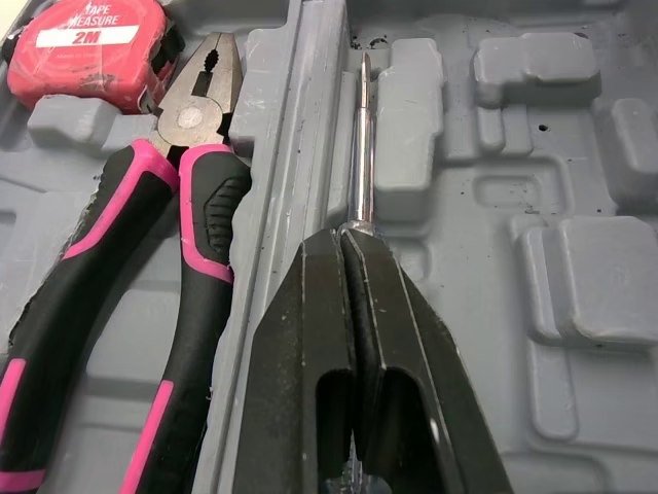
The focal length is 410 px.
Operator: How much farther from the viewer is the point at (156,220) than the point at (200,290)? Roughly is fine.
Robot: The depth of the point at (156,220) exceeds that of the point at (200,290) by 24mm.
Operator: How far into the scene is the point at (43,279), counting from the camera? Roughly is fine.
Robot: Looking through the camera, the point at (43,279) is about 117mm away.
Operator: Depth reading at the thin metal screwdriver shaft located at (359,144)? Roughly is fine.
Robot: The thin metal screwdriver shaft located at (359,144) sits 121mm from the camera.
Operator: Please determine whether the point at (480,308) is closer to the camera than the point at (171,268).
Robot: Yes
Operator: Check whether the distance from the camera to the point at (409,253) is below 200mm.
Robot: Yes
